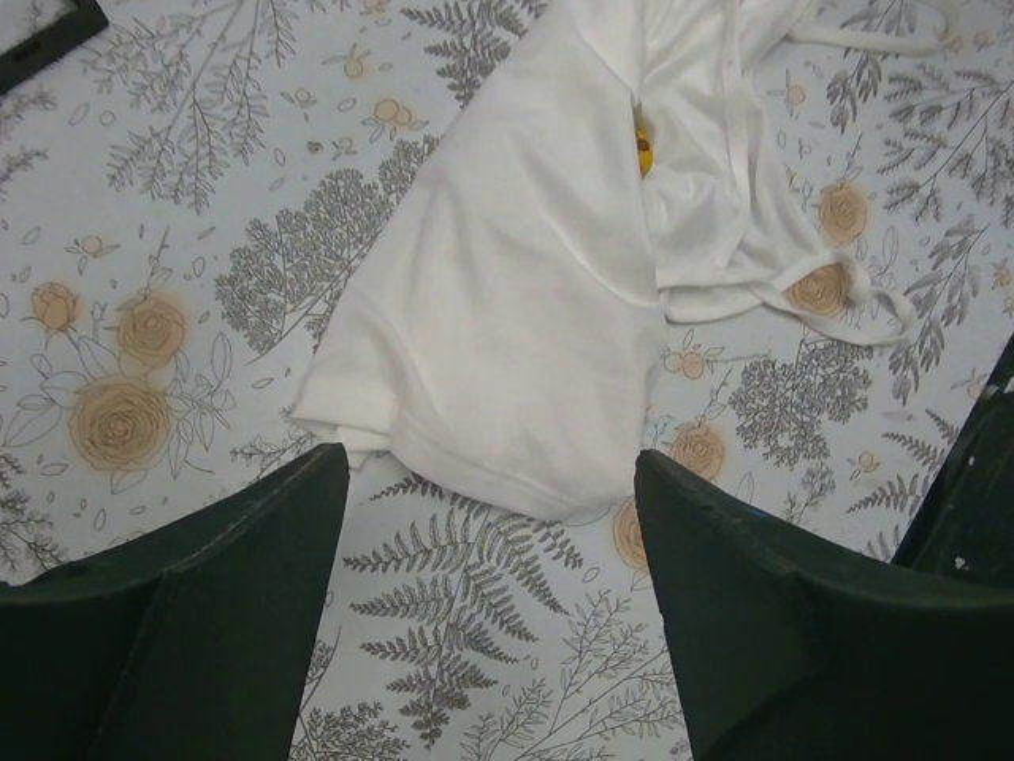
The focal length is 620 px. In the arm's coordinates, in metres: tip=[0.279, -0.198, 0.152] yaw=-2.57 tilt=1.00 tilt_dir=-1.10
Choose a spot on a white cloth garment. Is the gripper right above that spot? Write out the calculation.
White cloth garment: at (491, 347)
Going straight down, the gripper lands at: (452, 459)
Gap right in the image ≈ 0.016 m
Gap up in the image ≈ 0.048 m
Image right, in the arm's axes = (cos(yaw), sin(yaw)) = (cos(-2.57), sin(-2.57)) = (-0.841, -0.541)
Image up, in the arm's axes = (-sin(yaw), cos(yaw)) = (0.541, -0.841)
Move = gap right × image right + gap up × image up = 0.016 × (-0.841, -0.541) + 0.048 × (0.541, -0.841) = (0.013, -0.049) m
Target = tip + move = (0.279, -0.198) + (0.013, -0.049) = (0.292, -0.247) m
Distance to move = √(0.013² + (-0.049)²) = 0.051 m
Lined up (within 0.02 m)? 0.051 ≥ 0.02, so no
